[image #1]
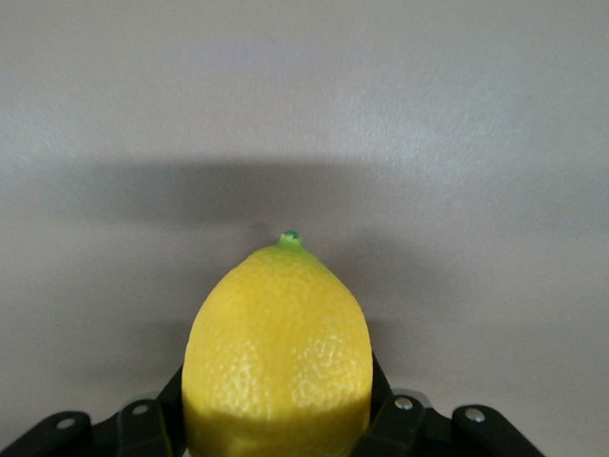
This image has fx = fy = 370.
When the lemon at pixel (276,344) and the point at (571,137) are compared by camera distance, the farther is the point at (571,137).
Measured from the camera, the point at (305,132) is 16.9 centimeters away.
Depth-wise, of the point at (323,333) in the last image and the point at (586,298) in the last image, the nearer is the point at (323,333) in the last image.
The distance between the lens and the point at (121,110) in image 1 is 17.1 centimeters.
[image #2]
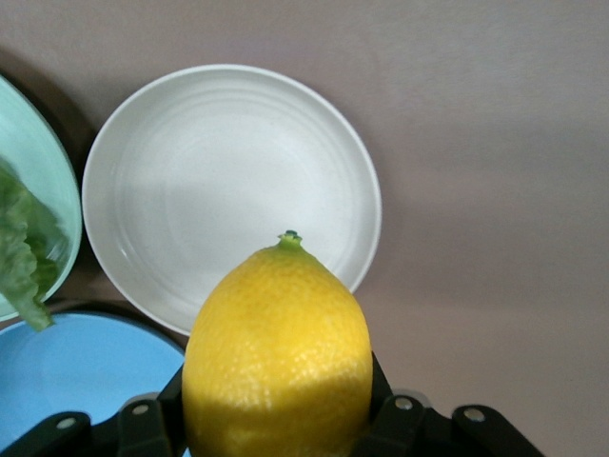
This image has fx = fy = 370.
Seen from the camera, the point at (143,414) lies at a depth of 10.7 centimeters.
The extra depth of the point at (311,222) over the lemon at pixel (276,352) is 18.2 centimeters.
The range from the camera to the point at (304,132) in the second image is 26.0 centimeters.
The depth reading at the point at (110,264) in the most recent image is 27.3 centimeters.
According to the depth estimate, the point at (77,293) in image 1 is 18.7 centimeters from the camera.
